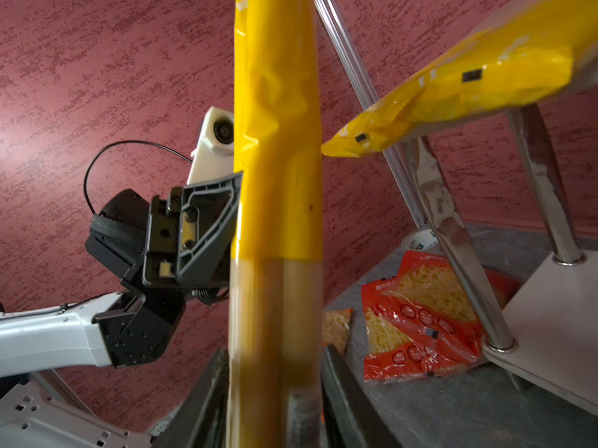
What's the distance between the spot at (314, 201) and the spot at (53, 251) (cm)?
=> ~70.2cm
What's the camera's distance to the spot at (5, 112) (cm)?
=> ~45.3cm
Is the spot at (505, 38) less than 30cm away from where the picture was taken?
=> yep
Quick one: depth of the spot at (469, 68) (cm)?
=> ~14.2cm
